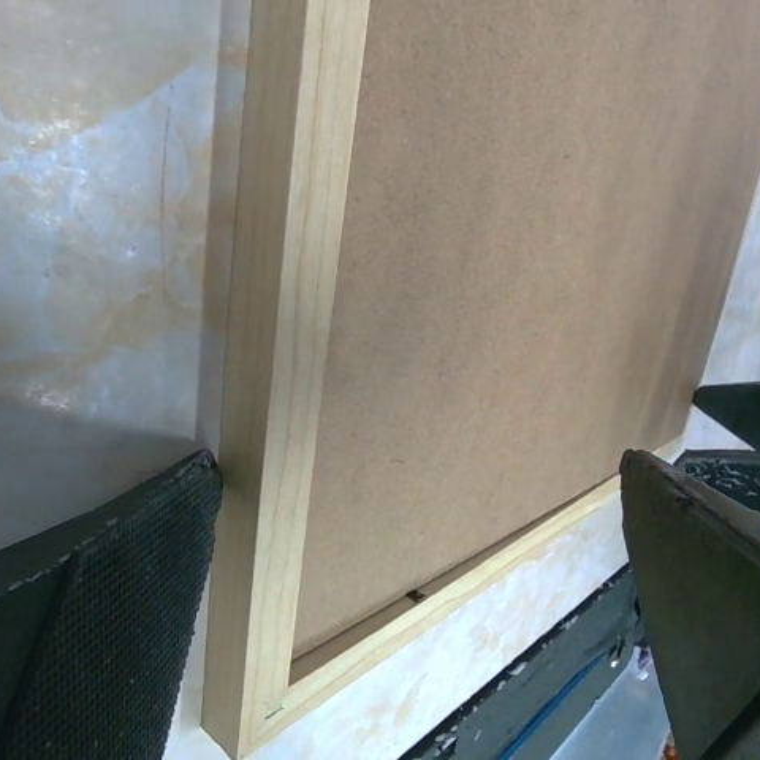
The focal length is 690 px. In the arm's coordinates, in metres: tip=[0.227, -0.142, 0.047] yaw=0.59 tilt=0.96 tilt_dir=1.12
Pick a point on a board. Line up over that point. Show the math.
Board: pixel (529, 285)
Spot straight below the gripper: (327, 427)
Error right in the picture ≈ 0.090 m
Error up in the picture ≈ 0.014 m
Picture right, in the arm's axes = (cos(yaw), sin(yaw)) = (cos(0.59), sin(0.59)) = (0.831, 0.556)
Picture up, in the arm's axes = (-sin(yaw), cos(yaw)) = (-0.556, 0.831)
Move = error right × picture right + error up × picture up = 0.090 × (0.831, 0.556) + 0.014 × (-0.556, 0.831) = (0.067, 0.062) m
New position = tip + move = (0.227, -0.142) + (0.067, 0.062) = (0.294, -0.080) m
Distance to move = √(0.067² + 0.062²) = 0.091 m
Already lined up (within 0.02 m)? 0.091 ≥ 0.02, so no
